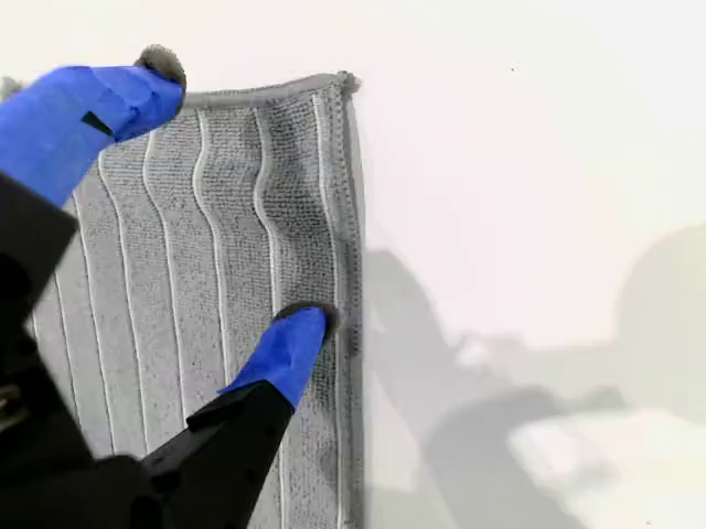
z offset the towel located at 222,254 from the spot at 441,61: 2 inches
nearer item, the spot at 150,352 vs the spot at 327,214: the spot at 327,214
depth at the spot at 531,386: 6 inches
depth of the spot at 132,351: 9 inches
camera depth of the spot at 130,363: 10 inches
